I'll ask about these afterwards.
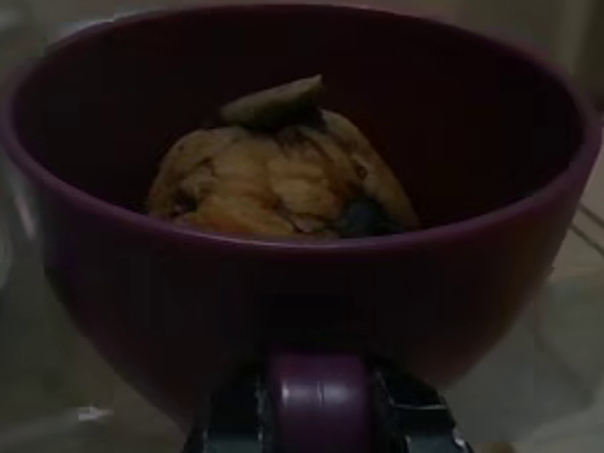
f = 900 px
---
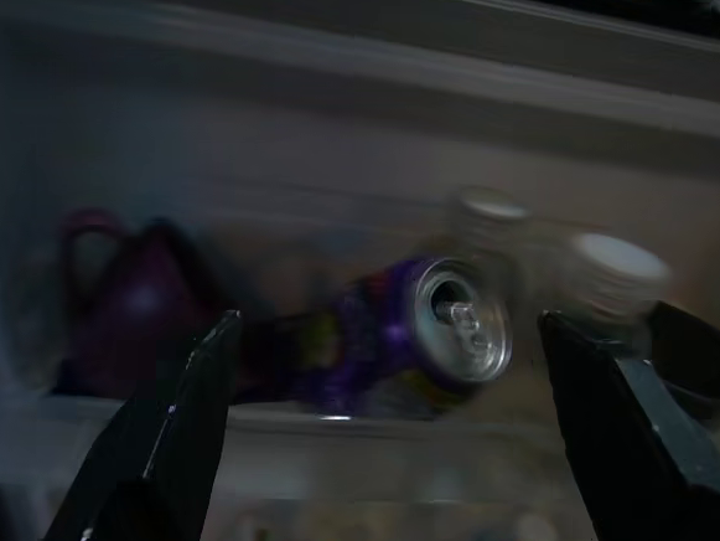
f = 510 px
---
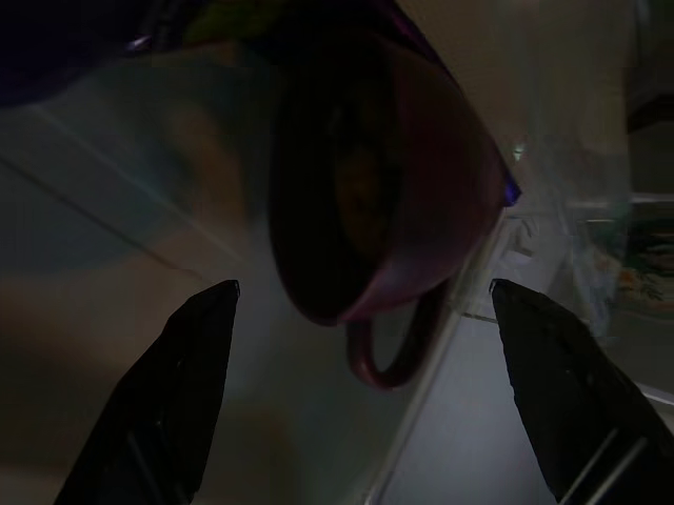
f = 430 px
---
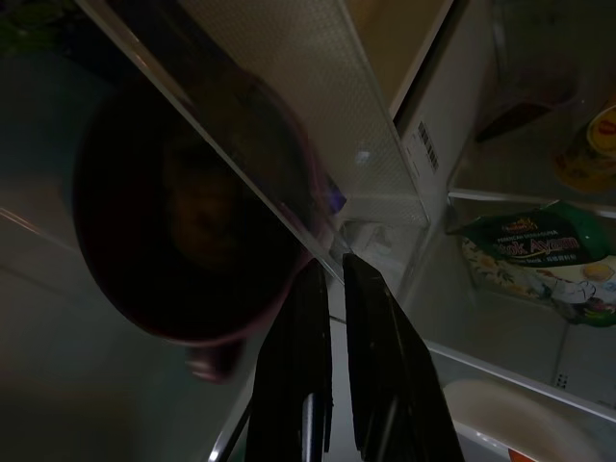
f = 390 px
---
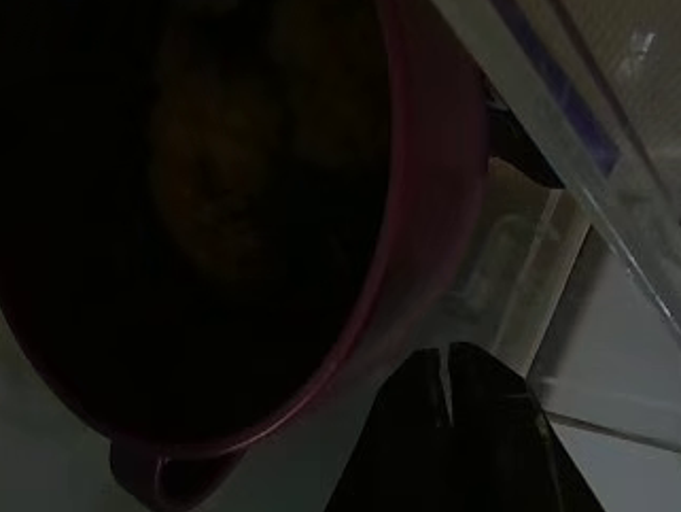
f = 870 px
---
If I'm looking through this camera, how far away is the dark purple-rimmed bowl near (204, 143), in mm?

224mm or so.

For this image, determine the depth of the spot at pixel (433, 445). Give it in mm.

Approximately 79mm.

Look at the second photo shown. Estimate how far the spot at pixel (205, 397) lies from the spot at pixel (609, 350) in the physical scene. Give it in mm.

My estimate is 68mm.

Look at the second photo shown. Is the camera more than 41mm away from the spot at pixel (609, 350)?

yes

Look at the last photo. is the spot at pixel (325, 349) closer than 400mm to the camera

yes

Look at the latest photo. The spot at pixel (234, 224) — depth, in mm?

Estimated at 226mm.

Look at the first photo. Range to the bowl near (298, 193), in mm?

Around 168mm.

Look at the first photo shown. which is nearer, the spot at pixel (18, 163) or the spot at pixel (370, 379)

The spot at pixel (370, 379) is closest.

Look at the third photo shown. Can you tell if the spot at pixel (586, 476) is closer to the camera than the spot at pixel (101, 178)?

yes

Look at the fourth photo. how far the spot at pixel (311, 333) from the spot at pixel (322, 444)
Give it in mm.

Roughly 19mm in a straight line.

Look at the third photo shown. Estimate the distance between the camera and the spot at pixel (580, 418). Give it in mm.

Around 71mm.

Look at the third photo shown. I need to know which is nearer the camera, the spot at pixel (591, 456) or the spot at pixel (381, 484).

The spot at pixel (591, 456) is the nearer one.

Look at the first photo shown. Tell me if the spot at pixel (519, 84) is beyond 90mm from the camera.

yes

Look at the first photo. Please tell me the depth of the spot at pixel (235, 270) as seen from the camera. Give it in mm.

Depth: 113mm.

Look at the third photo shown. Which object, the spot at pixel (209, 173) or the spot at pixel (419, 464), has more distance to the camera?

The farther one is the spot at pixel (419, 464).

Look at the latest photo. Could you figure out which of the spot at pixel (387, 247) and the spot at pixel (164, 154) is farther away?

The spot at pixel (164, 154) is further.

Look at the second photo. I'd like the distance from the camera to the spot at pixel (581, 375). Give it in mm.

Maybe 88mm.

